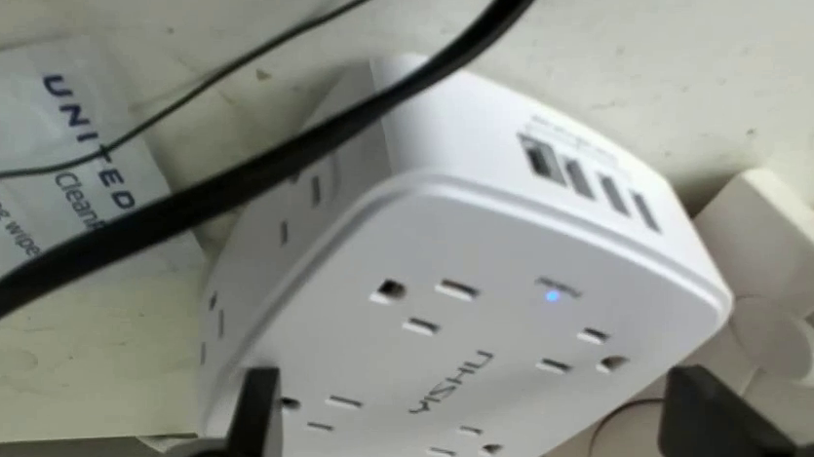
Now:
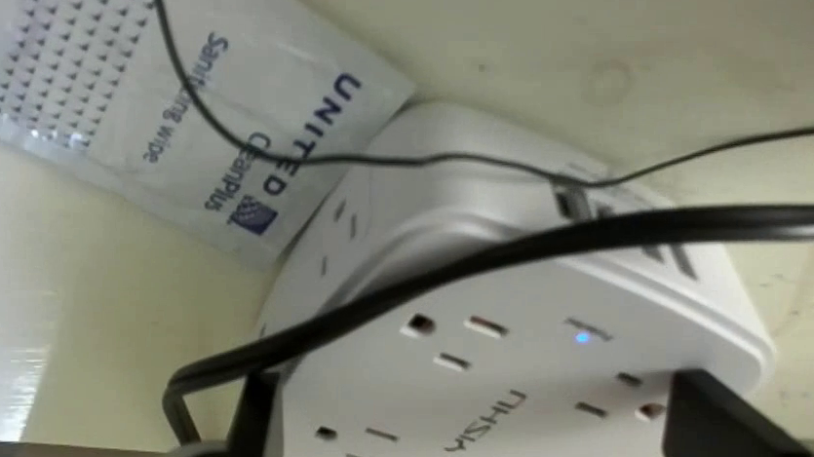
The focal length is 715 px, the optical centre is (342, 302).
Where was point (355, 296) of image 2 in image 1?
moved
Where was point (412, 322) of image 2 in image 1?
moved
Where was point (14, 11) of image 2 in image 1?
out of view
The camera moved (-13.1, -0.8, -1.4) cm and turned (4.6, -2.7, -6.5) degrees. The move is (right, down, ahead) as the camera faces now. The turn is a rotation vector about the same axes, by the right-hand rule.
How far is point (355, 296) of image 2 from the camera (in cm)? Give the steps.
In image 1: it moved, so can't triangulate
Depth by eye ≈ 13.9 cm
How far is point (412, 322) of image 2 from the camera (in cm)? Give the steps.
In image 1: it moved, so can't triangulate
Depth by eye ≈ 14.8 cm
